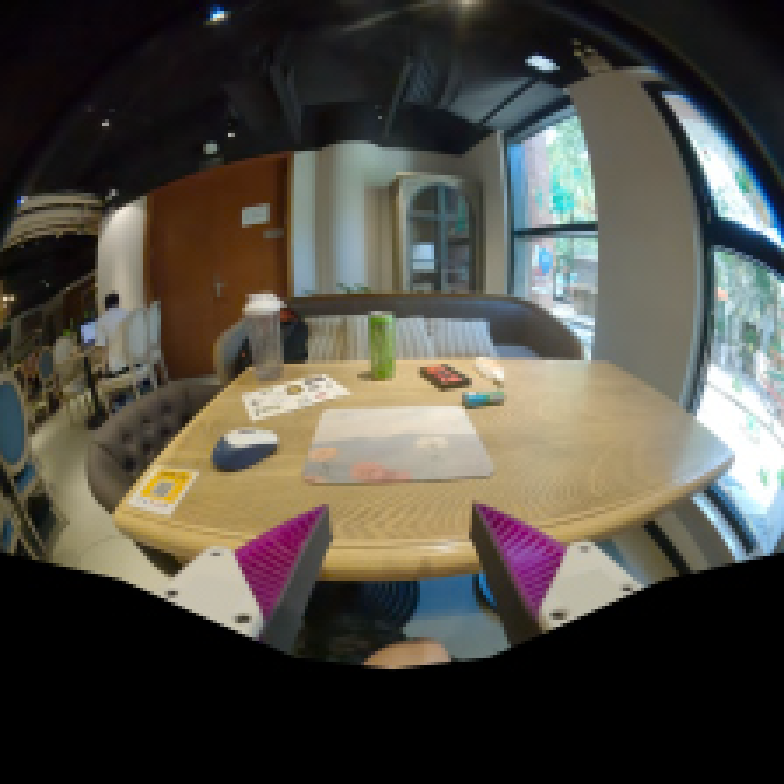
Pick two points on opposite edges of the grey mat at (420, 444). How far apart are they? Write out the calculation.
Actual span ≈ 25.7 cm
Endpoints: (313, 444), (481, 444)
Span in pixels = 481 - 313 = 168 px
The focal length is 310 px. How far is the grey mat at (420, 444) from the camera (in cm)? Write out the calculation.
Depth = focal length * actual span / span in pixels = 310 * 25.7 / 168 = 47.4 cm
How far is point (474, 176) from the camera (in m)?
2.561
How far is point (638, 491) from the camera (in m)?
0.298
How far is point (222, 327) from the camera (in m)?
2.987
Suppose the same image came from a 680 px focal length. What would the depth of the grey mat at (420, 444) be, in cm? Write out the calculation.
Depth = focal length * actual span / span in pixels = 680 * 25.7 / 168 = 104.0 cm
